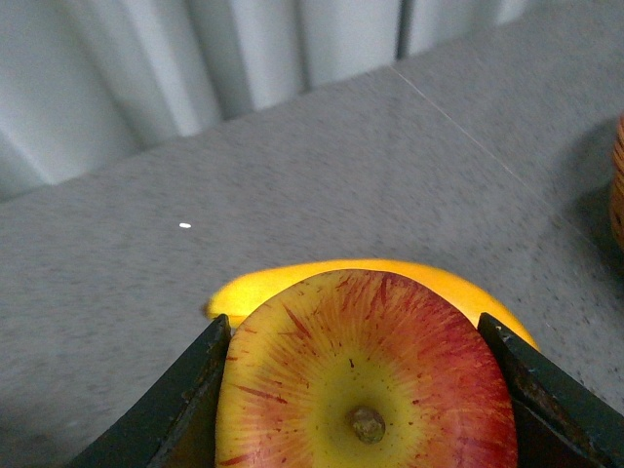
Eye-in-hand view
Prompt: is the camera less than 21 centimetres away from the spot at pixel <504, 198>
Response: No

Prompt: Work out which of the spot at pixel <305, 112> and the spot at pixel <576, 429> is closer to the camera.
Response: spot at pixel <576, 429>

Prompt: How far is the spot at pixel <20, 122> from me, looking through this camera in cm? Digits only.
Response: 28.7

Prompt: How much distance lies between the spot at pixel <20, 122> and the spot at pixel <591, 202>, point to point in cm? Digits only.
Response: 41.7

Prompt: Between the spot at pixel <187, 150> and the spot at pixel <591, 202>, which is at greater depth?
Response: spot at pixel <187, 150>

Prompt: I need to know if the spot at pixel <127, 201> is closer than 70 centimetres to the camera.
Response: Yes

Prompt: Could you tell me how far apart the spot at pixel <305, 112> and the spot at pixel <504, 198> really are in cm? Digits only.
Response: 18.4

